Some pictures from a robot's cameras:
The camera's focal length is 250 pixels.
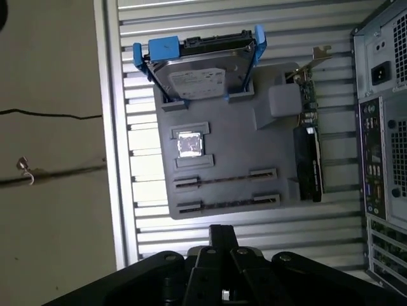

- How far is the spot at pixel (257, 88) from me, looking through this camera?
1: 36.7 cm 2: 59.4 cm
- 1
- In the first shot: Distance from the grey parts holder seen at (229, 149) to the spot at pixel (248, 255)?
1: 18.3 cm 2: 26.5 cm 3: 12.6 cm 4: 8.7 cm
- 2
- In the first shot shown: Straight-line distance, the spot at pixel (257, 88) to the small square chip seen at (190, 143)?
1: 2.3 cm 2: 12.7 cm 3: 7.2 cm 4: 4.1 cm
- 2
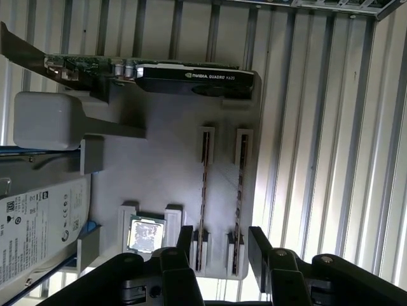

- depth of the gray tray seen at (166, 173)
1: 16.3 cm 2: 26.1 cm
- 2
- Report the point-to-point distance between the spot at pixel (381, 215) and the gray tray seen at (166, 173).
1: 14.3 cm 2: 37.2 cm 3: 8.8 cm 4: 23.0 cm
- 4
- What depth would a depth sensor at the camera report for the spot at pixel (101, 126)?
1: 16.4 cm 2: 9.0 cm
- 1
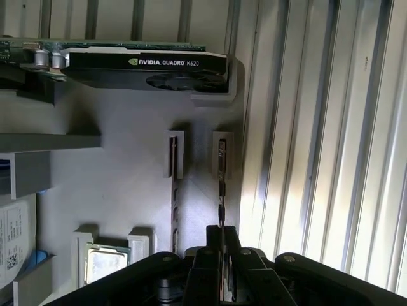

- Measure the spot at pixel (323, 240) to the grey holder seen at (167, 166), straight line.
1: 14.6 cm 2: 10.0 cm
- 1
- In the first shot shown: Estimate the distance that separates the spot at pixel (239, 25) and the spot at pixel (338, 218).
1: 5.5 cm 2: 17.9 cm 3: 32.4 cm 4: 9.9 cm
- 3
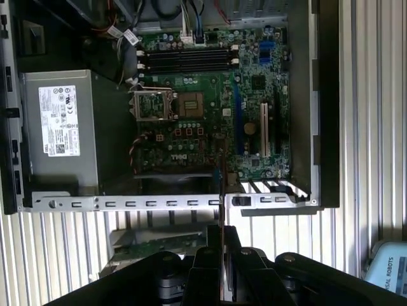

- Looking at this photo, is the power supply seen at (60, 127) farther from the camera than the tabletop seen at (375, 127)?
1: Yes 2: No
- 2
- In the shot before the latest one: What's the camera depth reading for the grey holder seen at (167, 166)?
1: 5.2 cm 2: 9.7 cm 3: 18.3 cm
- 3
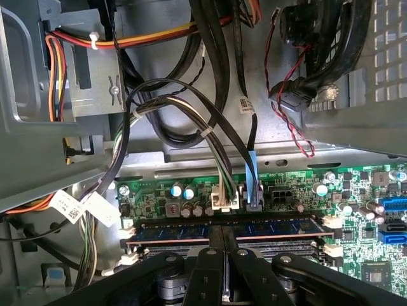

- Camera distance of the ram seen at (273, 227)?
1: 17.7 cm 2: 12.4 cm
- 1
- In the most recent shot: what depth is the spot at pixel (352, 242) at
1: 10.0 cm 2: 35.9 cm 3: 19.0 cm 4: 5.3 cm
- 3
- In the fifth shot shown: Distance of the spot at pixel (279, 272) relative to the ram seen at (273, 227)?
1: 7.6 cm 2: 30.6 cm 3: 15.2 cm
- 1
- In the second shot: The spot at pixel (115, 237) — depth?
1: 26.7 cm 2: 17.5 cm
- 1
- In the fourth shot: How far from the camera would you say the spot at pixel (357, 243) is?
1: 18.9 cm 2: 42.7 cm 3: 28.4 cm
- 2
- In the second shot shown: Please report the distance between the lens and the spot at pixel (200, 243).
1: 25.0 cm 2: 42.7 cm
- 1
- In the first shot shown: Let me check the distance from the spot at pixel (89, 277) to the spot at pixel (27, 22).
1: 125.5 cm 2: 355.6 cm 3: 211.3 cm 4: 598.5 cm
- 1
